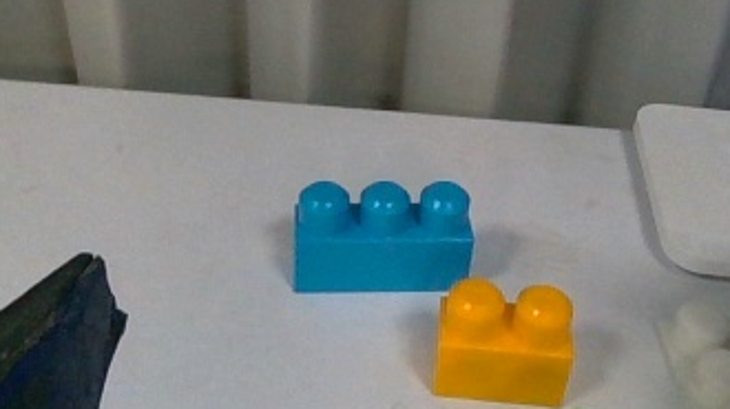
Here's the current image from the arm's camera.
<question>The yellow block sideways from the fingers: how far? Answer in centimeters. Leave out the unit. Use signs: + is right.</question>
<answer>+4.6</answer>
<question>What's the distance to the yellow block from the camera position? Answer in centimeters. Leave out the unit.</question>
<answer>41.8</answer>
